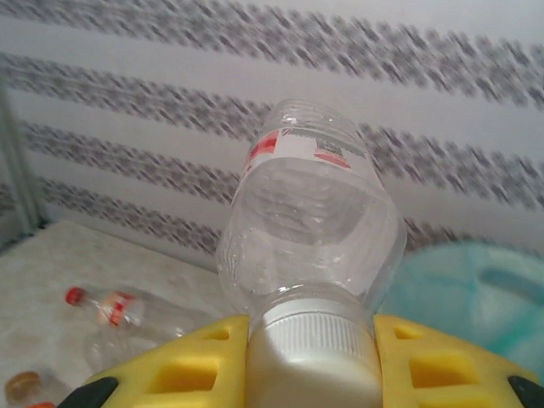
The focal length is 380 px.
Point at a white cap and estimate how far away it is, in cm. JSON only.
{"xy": [312, 357], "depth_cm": 7.2}
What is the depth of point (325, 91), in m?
0.540
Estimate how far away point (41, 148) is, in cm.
79.7
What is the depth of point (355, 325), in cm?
8.0
